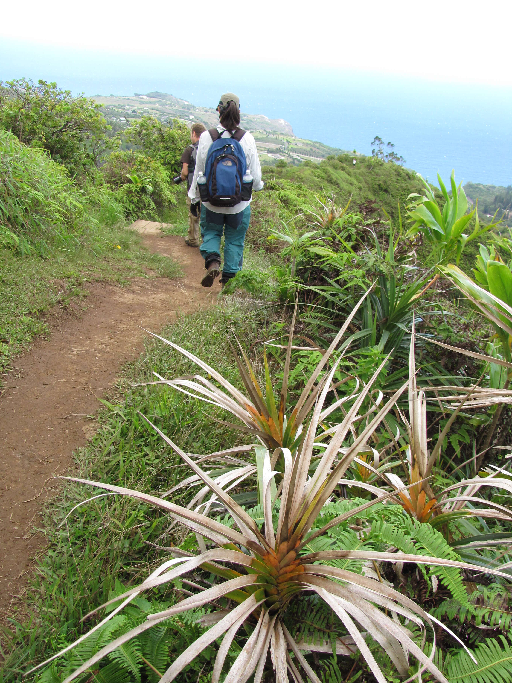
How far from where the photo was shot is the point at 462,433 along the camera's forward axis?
2488 millimetres

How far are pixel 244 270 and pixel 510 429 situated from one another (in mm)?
2426

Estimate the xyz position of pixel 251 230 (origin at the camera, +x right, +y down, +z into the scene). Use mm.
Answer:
(-93, -2250, 8430)

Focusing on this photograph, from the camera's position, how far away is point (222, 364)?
113 inches

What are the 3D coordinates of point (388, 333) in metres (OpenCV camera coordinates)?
(0.95, -0.06, 2.96)

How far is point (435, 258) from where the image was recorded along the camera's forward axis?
3.47 metres

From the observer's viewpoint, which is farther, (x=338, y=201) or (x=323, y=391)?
(x=338, y=201)

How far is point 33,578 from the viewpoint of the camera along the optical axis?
163 centimetres

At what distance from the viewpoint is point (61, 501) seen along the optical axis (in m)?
1.94

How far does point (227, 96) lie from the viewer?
409 centimetres

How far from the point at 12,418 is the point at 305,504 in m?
1.83

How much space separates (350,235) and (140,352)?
2.48 meters

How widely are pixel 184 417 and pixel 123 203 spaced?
6721 millimetres

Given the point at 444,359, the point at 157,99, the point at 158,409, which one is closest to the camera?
the point at 158,409

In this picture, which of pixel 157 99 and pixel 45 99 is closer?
pixel 45 99

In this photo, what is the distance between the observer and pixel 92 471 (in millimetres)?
2037

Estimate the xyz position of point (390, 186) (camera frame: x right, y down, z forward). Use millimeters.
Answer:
(7729, -8935, 23828)

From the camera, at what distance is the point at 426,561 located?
1.14 m

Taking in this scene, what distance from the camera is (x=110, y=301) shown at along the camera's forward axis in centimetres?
396

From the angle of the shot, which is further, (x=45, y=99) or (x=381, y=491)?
(x=45, y=99)

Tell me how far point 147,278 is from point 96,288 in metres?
0.81

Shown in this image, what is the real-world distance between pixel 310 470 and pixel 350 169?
24748 mm

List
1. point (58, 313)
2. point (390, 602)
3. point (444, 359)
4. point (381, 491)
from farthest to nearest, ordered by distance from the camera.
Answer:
1. point (58, 313)
2. point (444, 359)
3. point (381, 491)
4. point (390, 602)
